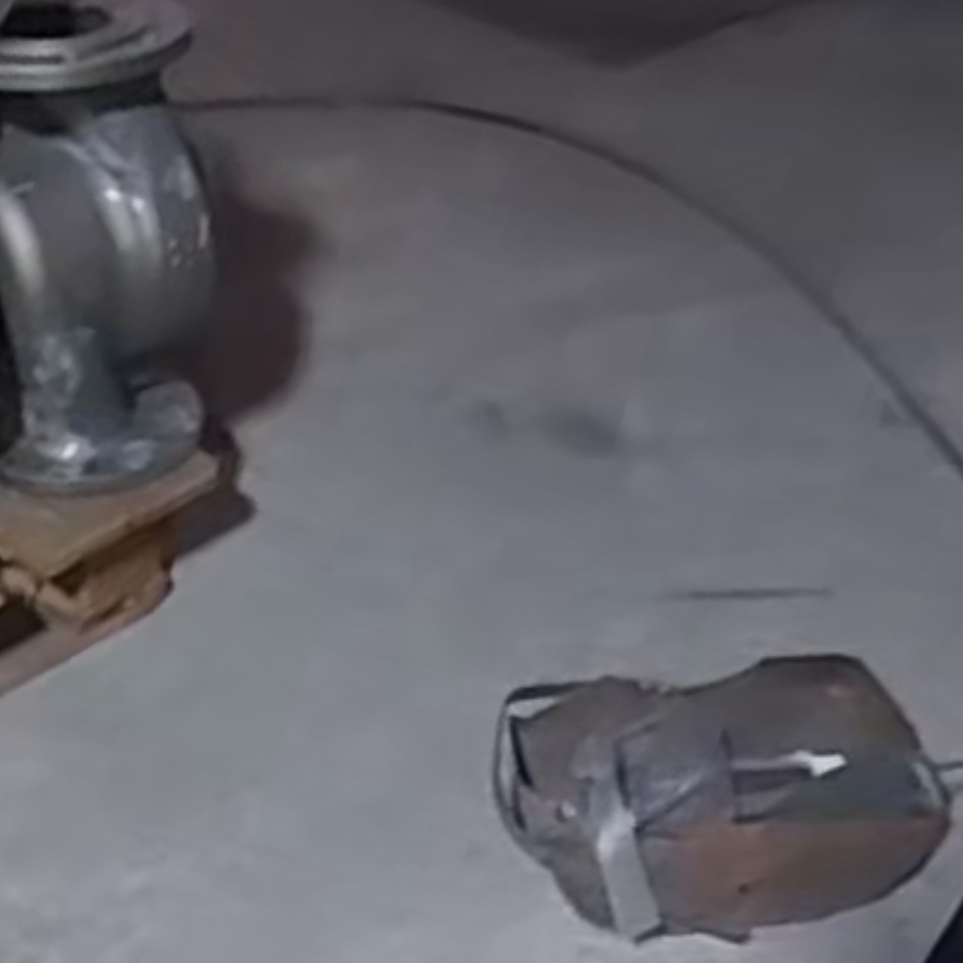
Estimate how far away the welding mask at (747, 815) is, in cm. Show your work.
Endpoints: (505, 827), (942, 778)
Physical size ≈ 31.8 cm
Size in pixels = √((942 − 505)² + (827 − 778)²) = 440 px
Focal length ≈ 1580 px
Depth = focal length × physical size / size in pixels = 1580 × 31.8 / 440 = 114.2 cm
